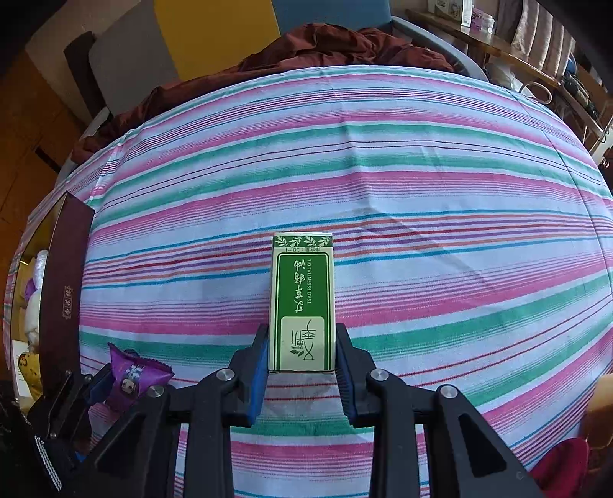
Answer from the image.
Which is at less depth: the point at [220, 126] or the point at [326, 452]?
the point at [326, 452]

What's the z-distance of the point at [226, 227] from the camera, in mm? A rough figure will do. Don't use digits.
one hundred sixty-seven millimetres

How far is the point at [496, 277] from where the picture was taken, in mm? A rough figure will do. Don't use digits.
one hundred twenty-two millimetres

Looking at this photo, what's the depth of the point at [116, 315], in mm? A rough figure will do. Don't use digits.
one hundred fifty-six millimetres

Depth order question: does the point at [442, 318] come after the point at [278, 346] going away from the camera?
yes

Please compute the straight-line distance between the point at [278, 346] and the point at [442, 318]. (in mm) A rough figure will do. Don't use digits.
ninety-eight millimetres

